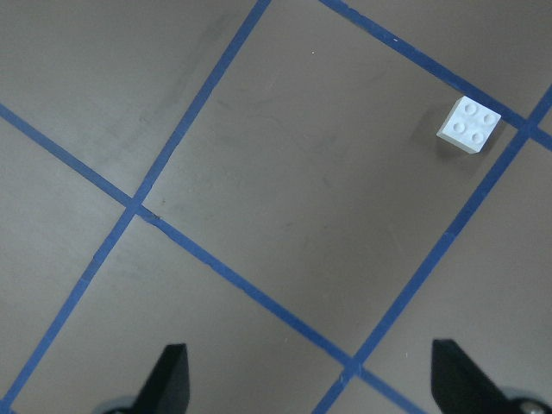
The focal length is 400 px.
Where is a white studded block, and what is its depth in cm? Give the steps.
Pixel: (470, 122)
Endpoints: (457, 145), (480, 104)
Span in pixels = √((480 − 457)² + (145 − 104)²) = 47 px
True span ≈ 3.4 cm
Depth = focal length × true span / span in pixels = 400 × 3.4 / 47 = 28.9 cm
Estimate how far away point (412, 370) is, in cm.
33.8
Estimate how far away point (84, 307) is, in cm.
37.4
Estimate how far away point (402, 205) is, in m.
0.333
